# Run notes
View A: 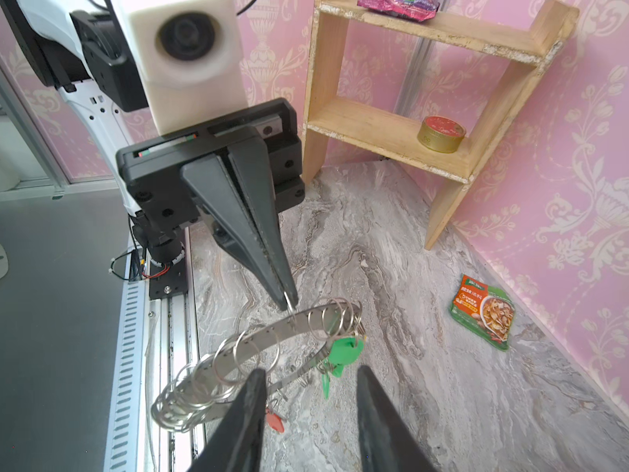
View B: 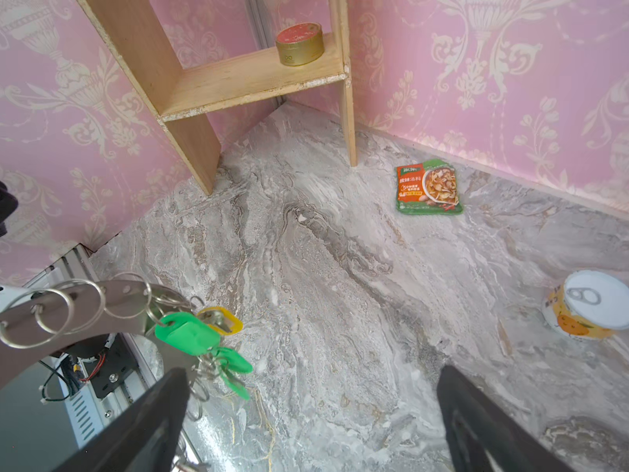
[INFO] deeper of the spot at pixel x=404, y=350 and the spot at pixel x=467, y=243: the spot at pixel x=467, y=243
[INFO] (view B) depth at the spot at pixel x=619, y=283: 36 cm
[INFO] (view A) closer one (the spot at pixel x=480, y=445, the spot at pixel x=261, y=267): the spot at pixel x=261, y=267
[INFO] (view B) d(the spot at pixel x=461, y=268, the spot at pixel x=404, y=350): 17 cm
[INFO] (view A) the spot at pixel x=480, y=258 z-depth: 72 cm
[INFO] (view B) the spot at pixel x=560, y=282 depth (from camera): 43 cm
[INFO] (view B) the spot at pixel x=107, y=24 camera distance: 42 cm
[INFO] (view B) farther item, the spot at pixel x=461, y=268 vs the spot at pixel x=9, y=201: the spot at pixel x=461, y=268
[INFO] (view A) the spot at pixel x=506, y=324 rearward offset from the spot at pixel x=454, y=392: 9 cm
